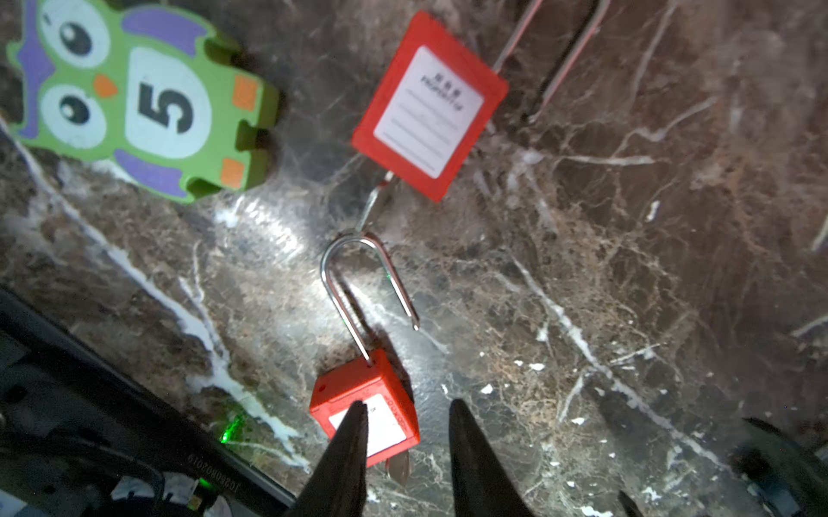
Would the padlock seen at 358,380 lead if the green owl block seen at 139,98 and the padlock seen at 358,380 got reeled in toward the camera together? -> no
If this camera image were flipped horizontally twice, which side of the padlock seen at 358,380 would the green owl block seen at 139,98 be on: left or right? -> left
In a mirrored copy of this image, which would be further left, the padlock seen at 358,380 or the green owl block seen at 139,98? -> the padlock
